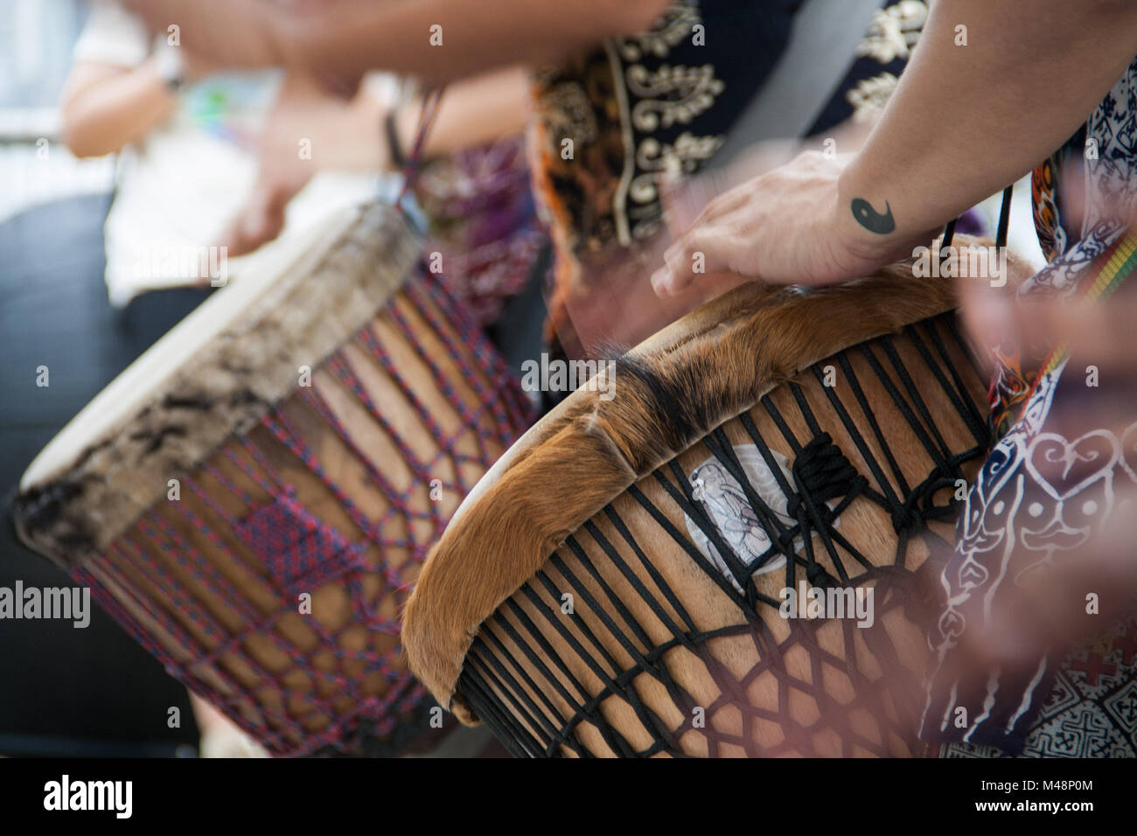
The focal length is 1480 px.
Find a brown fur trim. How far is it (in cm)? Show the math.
Location: (635, 442)
Edge pixels: (402, 623), (962, 237)
Apparent span = √((962 - 402)² + (623 - 237)²) = 680 px
Real span ≈ 32.4 cm
Depth = focal length · real span / apparent span = 1480 · 32.4 / 680 = 70.5 cm
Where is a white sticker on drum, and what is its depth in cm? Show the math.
Location: (740, 510)
Edge pixels: (738, 592), (742, 445)
Apparent span = √((742 - 738)² + (592 - 445)²) = 147 px
Real span ≈ 7.0 cm
Depth = focal length · real span / apparent span = 1480 · 7.0 / 147 = 70.5 cm
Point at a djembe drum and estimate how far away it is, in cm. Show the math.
Location: (716, 538)
Edge pixels: (457, 711), (1016, 265)
Apparent span = √((1016 - 457)² + (711 - 265)²) = 715 px
Real span ≈ 34.2 cm
Depth = focal length · real span / apparent span = 1480 · 34.2 / 715 = 70.8 cm
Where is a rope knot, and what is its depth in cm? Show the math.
Location: (821, 473)
Edge pixels: (794, 517), (838, 447)
Apparent span = √((838 - 794)² + (517 - 447)²) = 83 px
Real span ≈ 3.9 cm
Depth = focal length · real span / apparent span = 1480 · 3.9 / 83 = 69.5 cm
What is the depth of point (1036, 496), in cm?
62.1
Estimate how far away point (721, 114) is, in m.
0.962
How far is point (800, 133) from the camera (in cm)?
93.5
